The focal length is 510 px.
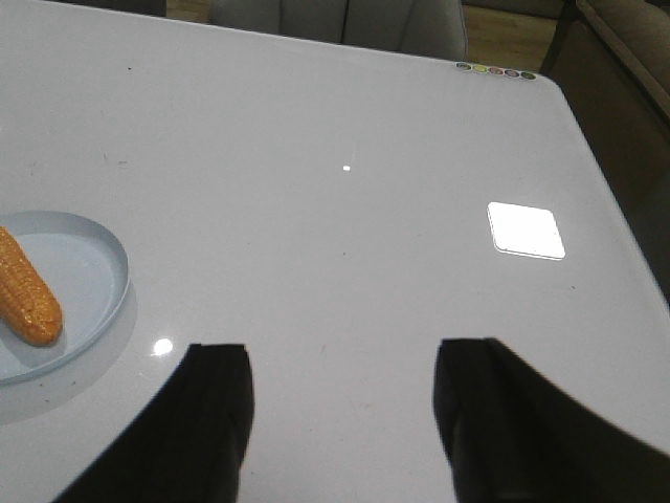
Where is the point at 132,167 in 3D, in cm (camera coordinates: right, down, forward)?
(-22.7, -8.2, 59.1)

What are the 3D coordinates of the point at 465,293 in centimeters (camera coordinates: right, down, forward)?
(13.5, 5.5, 52.3)

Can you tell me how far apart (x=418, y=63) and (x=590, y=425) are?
857mm

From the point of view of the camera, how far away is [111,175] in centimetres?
57.6

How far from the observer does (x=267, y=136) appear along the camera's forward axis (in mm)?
666

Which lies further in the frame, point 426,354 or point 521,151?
point 521,151

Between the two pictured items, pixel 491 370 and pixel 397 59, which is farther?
pixel 397 59

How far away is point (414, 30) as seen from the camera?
953mm

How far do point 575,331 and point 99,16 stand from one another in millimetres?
819

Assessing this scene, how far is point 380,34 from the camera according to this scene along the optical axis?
3.257 ft

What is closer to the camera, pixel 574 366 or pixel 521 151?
pixel 574 366

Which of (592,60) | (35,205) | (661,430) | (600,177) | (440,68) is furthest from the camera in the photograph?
(592,60)

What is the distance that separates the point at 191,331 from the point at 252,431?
0.107m

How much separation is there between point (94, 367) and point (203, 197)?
219 millimetres

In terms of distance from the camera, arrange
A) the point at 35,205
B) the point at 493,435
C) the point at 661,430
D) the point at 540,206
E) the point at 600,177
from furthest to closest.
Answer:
the point at 600,177, the point at 540,206, the point at 35,205, the point at 661,430, the point at 493,435

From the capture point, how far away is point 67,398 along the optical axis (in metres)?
0.396

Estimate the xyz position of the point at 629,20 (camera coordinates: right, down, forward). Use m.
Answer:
(0.784, -0.575, 1.366)

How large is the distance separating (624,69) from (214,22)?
993mm

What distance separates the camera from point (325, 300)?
0.494 metres

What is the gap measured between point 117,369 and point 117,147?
0.298 metres

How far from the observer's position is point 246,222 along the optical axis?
0.552 m

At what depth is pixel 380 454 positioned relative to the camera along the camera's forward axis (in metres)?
0.397

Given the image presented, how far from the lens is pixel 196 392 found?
0.306 feet
